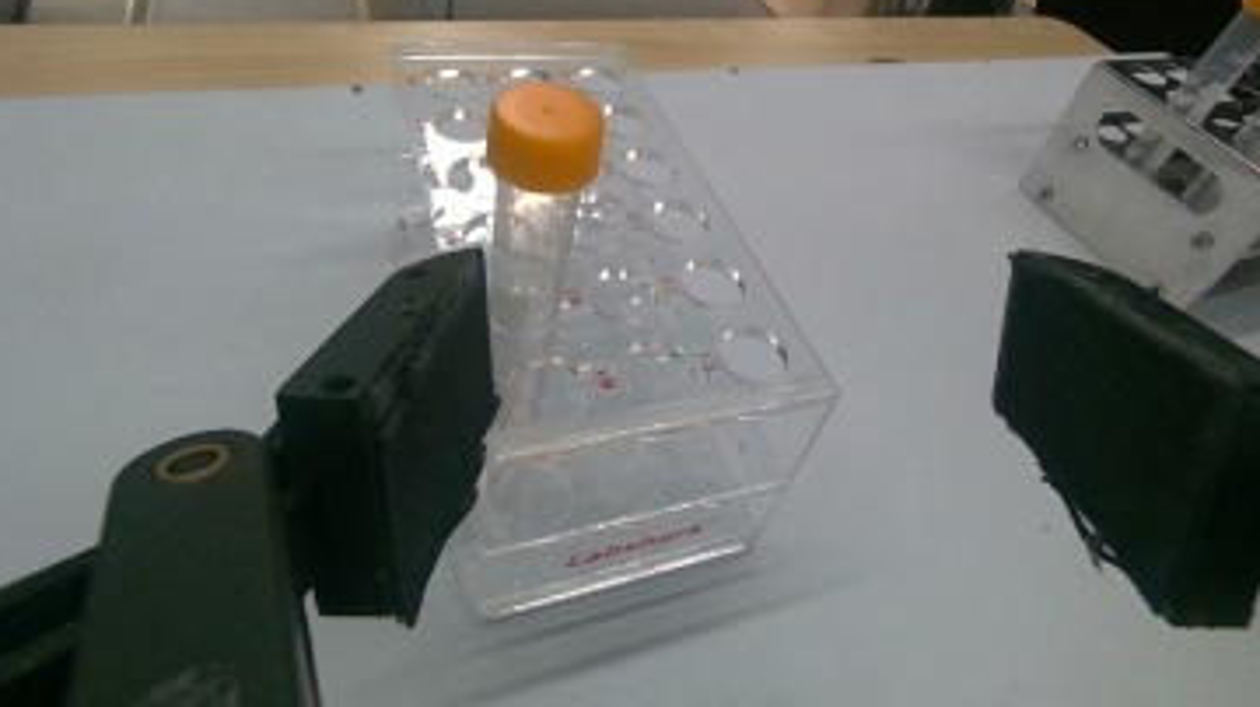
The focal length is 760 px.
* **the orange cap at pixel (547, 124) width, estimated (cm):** 2.0
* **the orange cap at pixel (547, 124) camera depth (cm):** 13.5
